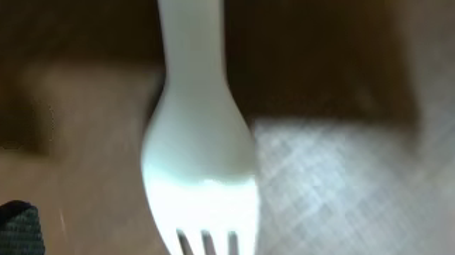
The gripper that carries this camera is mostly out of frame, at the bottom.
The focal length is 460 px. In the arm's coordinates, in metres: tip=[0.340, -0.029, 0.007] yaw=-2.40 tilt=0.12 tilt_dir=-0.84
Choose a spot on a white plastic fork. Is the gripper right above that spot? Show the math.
White plastic fork: at (200, 158)
Spot straight below the gripper: (250, 192)
Offset right in the image ~ -0.012 m
Offset up in the image ~ 0.010 m
Image right, in the arm's axes = (cos(yaw), sin(yaw)) = (cos(-2.40), sin(-2.40)) = (-0.737, -0.675)
Image up, in the arm's axes = (-sin(yaw), cos(yaw)) = (0.675, -0.737)
Move = offset right * image right + offset up * image up = -0.012 * (-0.737, -0.675) + 0.010 * (0.675, -0.737) = (0.016, 0.001) m
Target = tip + move = (0.340, -0.029) + (0.016, 0.001) = (0.356, -0.028) m
Length of the move = sqrt(0.016**2 + 0.001**2) = 0.016 m
Lined up (within 0.02 m)? 0.016 < 0.02, so yes
